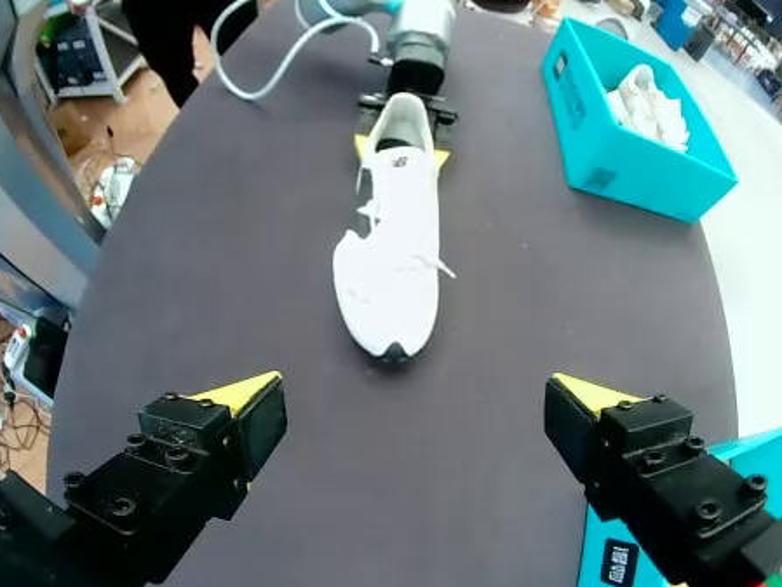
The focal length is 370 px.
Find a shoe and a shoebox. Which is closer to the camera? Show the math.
Shoe: pixel (385, 263), depth: about 34.1 cm
Shoebox: pixel (629, 168), depth: about 47.3 cm
Comparison: 34.1 < 47.3
Closer: shoe
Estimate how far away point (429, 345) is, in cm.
38.0
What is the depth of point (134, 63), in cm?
146.3
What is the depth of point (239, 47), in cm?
58.9
